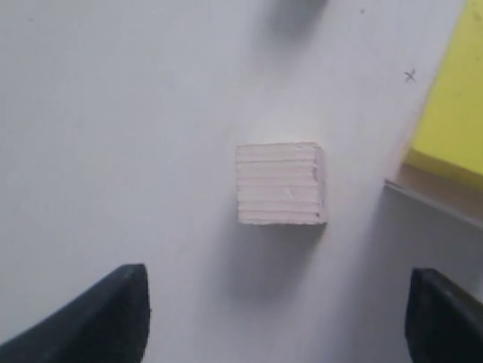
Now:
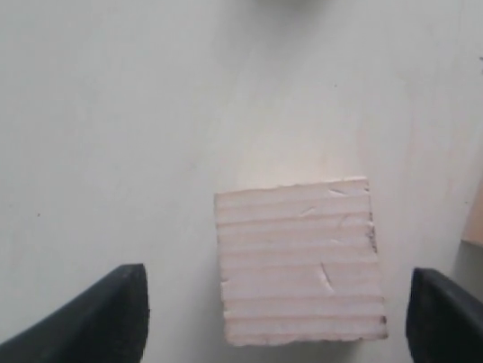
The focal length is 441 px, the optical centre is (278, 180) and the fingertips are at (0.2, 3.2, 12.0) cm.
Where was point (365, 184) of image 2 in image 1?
[314, 144]
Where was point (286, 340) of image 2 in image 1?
[268, 222]
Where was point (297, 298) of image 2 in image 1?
[274, 202]
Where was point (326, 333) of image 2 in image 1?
[287, 220]
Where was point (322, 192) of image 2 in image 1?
[291, 147]
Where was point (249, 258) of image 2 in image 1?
[252, 180]
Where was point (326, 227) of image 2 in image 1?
[292, 166]
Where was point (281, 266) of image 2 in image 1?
[268, 185]
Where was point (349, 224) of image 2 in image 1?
[304, 165]
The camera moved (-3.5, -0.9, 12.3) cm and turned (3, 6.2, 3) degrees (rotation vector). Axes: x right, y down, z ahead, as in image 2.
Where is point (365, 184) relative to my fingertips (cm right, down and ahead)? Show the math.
Match in image 1: (314, 144)
Lens distortion: small
Corrected for the turn = (314, 144) rotated by (-3, -6.2, -3) degrees = (265, 167)
Parallax in x = 265 − 365 = -100 px
Pixels from centre = 265 − 278 = -13 px
Depth = (focal length × move right − pixels from centre × move ahead) / parallax = (441 × (-3.5) − (-13) × 12.3) / (-100) = (-1543.5 − (-159.9)) / (-100) = -1383.6 / (-100) = 13.8 cm
Right of the camera = (x − centre x) × depth / focal length = (365 − 278) × 13.8 / 441 = 2.7 cm
Down from the camera = (y − centre y) × depth / focal length = (184 − 180) × 13.8 / 441 = 0.1 cm
Offset = (right, down, depth) − fingertips = (2.7, 0.1, 13.8) − (0.2, 3.2, 12.0) = (2.5, -3.1, 1.8) cm
If I closed now, would that point be between the fingertips? no
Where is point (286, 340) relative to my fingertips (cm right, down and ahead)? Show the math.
Match in image 1: (268, 222)
Lens distortion: small
Corrected for the turn = (268, 222) rotated by (-3, -6.2, -3) degrees = (223, 248)
Parallax in y = 248 − 340 = -92 px
Pixels from centre = 248 − 180 = 68 px
Depth = (focal length × move down − pixels from centre × move ahead) / parallax = (441 × (-0.9) − 68 × 12.3) / (-92) = (-396.9 − 836.4) / (-92) = -1233.3 / (-92) = 13.4 cm
Right of the camera = (x − centre x) × depth / focal length = (286 − 278) × 13.4 / 441 = 0.2 cm
Down from the camera = (y − centre y) × depth / focal length = (340 − 180) × 13.4 / 441 = 4.9 cm
Offset = (right, down, depth) − fingertips = (0.2, 4.9, 13.4) − (0.2, 3.2, 12.0) = (0.0, 1.7, 1.4) cm
If I closed now, would that point be between the fingertips? no
